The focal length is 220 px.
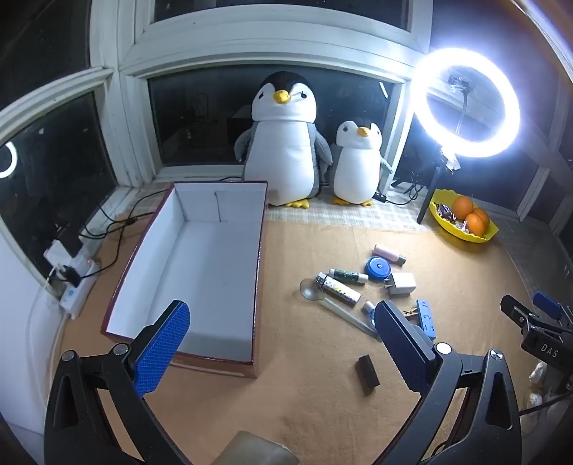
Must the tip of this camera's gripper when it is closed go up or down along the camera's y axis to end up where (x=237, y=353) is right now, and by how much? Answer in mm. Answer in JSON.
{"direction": "down", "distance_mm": 130}

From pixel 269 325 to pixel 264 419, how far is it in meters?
0.145

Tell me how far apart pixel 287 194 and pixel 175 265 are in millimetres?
279

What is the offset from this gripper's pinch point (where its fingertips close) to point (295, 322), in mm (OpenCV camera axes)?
(21, 94, 189)

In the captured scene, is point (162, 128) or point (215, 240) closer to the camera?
point (215, 240)

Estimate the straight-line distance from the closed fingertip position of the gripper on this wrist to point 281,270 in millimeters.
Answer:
257

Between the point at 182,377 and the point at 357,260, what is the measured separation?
0.367 metres

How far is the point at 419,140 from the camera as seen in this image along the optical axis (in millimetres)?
473

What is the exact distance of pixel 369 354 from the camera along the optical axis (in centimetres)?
28.2

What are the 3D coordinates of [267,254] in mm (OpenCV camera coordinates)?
(-27, 32, 410)

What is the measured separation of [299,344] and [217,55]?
0.582 m

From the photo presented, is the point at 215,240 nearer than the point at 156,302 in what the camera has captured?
No

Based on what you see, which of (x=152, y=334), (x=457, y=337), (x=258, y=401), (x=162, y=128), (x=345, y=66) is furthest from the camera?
(x=162, y=128)

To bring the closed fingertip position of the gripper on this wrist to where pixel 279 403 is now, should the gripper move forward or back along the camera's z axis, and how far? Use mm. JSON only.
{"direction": "forward", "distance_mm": 100}

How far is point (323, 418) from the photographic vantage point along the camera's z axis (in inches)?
8.46

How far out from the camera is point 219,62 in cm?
37.2

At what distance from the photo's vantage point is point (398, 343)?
0.077m

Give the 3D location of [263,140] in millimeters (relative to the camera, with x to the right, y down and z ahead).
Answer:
(-38, -202, 423)

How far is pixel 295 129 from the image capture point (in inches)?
15.88

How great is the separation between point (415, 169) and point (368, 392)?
22.15 inches

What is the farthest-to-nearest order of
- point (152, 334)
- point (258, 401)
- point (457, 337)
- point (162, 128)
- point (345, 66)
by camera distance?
point (162, 128)
point (345, 66)
point (457, 337)
point (258, 401)
point (152, 334)

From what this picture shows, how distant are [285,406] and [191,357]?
0.145 m

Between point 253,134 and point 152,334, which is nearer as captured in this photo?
point 152,334

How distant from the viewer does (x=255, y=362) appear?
19.6cm

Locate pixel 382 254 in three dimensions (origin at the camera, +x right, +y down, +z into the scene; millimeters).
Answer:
(203, 35, 410)

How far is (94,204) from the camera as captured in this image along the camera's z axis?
42.2 centimetres

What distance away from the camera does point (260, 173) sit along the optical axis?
0.461 m
